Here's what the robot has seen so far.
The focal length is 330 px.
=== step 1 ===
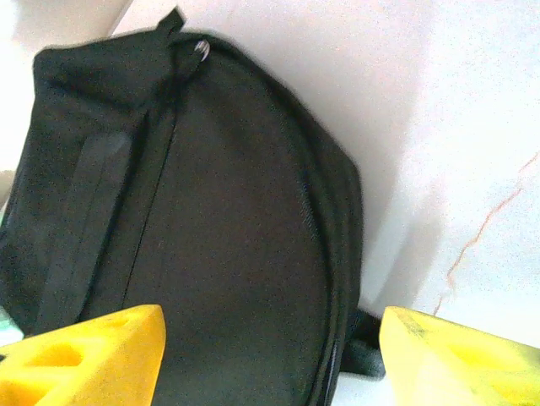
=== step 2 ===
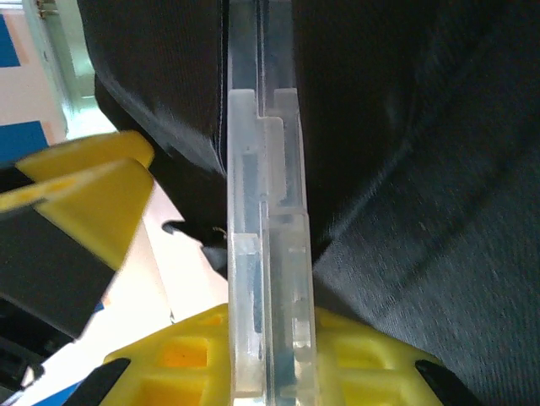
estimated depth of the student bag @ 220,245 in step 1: 0.228 m
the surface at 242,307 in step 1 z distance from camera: 0.212 m
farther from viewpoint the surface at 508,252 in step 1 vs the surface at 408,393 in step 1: the surface at 508,252 in step 1
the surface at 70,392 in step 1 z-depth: 0.054 m
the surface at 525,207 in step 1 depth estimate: 0.183 m
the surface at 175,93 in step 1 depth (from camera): 0.256 m
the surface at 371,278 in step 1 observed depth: 0.234 m
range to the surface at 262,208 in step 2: 0.070 m
